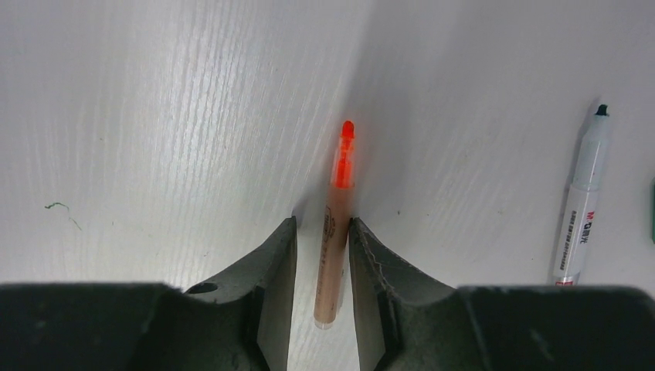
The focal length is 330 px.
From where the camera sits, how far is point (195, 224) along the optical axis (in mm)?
155

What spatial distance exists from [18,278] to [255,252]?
162 mm

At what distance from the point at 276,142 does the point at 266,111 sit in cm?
1.3

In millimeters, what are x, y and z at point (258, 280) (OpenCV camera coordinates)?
(-16, 22, 80)

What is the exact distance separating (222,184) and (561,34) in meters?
0.140

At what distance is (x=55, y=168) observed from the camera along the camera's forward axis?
0.477 ft

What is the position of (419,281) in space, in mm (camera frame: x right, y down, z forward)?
(22, 22, 79)

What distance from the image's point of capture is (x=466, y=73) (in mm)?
121

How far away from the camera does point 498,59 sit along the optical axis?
0.118 metres

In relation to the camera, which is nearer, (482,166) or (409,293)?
(409,293)

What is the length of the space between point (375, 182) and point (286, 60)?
0.060 meters

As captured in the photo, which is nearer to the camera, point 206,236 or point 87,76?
point 87,76

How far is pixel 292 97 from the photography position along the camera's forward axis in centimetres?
12.8

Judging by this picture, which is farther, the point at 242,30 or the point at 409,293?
the point at 242,30

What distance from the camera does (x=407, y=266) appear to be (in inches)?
3.61

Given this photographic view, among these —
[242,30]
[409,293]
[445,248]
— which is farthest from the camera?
[445,248]

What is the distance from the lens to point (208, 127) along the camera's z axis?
0.134 metres

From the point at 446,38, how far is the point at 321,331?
0.154m

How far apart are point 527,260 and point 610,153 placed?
0.056 m

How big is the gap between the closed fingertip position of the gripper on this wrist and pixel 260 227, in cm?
2.9

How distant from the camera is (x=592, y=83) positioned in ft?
0.392

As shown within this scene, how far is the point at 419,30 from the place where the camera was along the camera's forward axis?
0.115m

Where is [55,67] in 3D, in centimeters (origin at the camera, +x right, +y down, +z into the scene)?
(-10.3, -4.5, 12.6)

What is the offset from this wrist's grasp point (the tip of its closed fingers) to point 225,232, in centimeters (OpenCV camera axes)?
(-4.6, 0.5, 0.7)

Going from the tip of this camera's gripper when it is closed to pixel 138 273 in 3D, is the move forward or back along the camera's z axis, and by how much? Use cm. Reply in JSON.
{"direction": "forward", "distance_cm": 2.0}

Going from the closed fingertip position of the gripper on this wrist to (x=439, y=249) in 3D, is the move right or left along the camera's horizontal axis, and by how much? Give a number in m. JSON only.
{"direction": "right", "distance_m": 0.055}

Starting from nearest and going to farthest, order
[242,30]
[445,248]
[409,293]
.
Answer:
1. [409,293]
2. [242,30]
3. [445,248]
